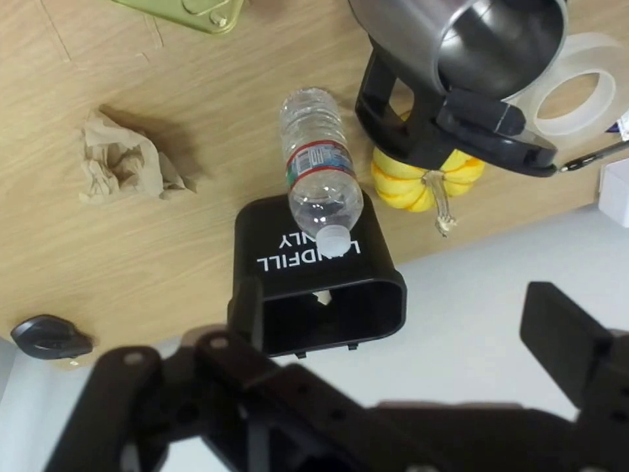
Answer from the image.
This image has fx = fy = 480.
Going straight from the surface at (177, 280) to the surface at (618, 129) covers 626 mm.
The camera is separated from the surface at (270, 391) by 90 mm.
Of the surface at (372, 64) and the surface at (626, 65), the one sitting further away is the surface at (626, 65).
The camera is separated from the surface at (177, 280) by 737 mm.
